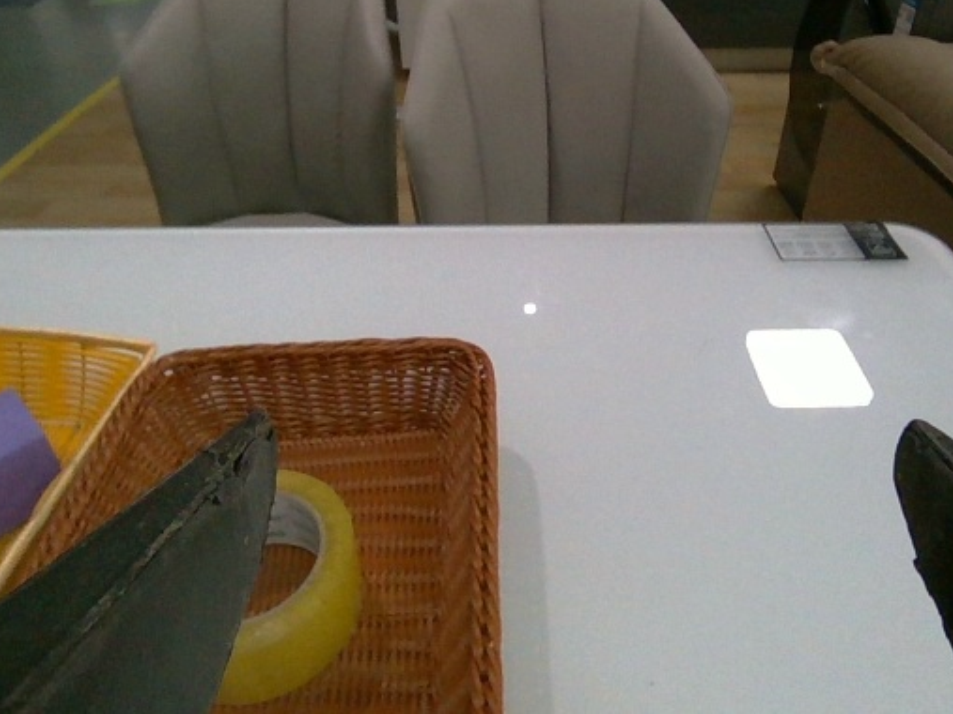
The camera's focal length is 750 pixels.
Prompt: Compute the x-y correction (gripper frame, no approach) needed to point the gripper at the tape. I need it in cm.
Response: 12.1 cm left / 26.5 cm down

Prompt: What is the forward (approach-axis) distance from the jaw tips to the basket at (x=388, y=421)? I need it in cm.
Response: 32.6 cm

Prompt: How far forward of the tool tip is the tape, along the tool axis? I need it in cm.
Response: 14.6 cm

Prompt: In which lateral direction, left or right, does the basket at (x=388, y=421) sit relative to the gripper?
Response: Left

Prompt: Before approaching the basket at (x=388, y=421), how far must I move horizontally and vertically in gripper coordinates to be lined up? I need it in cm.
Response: 10.5 cm left / 28.4 cm down

